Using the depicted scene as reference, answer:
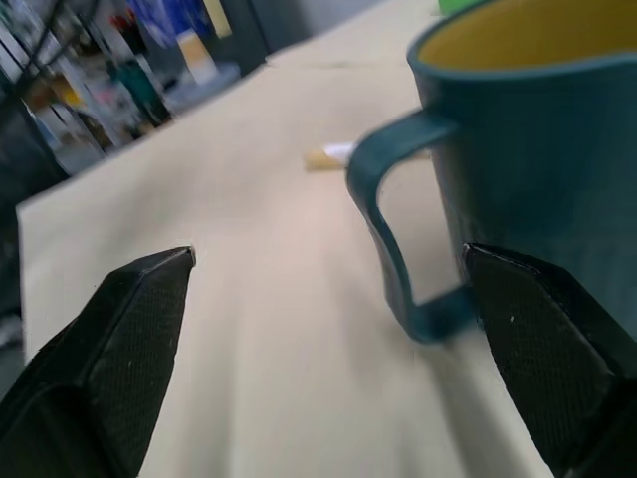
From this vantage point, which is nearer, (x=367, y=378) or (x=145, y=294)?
(x=145, y=294)

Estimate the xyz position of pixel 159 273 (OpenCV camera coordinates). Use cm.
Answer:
(-3.2, 0.7, 8.2)

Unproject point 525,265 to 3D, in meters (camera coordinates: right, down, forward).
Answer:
(0.041, 0.005, 0.076)

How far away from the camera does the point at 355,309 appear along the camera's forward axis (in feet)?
0.574

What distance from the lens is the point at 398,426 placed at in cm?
13.2

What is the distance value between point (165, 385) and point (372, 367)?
0.296ft

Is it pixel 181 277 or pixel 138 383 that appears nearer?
pixel 138 383

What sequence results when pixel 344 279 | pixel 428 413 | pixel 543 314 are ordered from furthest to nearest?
1. pixel 344 279
2. pixel 428 413
3. pixel 543 314

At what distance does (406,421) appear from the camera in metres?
0.132

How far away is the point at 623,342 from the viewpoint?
6.0 cm

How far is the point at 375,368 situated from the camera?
5.94 inches

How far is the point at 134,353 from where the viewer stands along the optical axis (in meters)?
0.068

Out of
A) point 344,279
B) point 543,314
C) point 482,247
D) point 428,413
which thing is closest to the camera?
point 543,314

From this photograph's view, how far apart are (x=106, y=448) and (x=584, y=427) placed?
0.074 metres

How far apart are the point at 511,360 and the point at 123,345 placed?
74 mm

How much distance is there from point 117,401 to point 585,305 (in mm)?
79

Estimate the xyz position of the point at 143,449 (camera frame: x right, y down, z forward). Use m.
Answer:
(-0.031, 0.039, 0.072)

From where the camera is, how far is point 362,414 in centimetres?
14.0

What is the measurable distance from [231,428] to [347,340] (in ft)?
0.192

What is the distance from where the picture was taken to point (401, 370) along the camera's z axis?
14.6 centimetres

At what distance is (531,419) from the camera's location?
2.90 inches

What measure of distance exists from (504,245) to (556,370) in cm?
5.0

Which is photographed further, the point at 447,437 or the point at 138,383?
the point at 447,437
